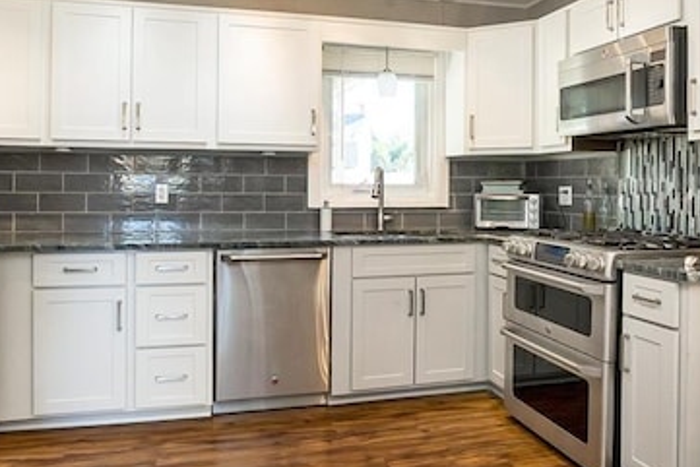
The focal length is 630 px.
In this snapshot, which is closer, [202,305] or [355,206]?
[202,305]

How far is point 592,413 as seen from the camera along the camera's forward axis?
2654 mm

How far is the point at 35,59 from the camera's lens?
3.28 meters

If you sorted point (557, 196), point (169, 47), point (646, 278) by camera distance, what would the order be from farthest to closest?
1. point (557, 196)
2. point (169, 47)
3. point (646, 278)

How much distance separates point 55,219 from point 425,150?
236cm

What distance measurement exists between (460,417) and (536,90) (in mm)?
1926

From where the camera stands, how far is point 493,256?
363cm

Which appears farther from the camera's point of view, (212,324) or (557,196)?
(557,196)

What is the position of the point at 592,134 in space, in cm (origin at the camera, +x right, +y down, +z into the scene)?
(127, -52, 322)

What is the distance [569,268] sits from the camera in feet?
9.04

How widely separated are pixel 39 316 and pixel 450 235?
7.26 ft

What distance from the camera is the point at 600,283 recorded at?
257 centimetres

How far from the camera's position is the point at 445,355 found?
12.0 feet

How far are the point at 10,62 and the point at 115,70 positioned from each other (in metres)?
0.53

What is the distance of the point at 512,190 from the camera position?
404 centimetres

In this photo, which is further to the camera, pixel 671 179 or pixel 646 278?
pixel 671 179

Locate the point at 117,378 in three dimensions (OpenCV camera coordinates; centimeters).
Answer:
(-117, 72, 323)

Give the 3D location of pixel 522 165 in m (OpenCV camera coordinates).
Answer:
(1.21, -0.48, 4.36)

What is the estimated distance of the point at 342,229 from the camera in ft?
13.2

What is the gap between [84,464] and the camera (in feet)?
9.24

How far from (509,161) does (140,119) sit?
2.45m

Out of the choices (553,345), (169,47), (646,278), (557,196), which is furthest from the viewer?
(557,196)

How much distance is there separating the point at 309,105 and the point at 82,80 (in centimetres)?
125
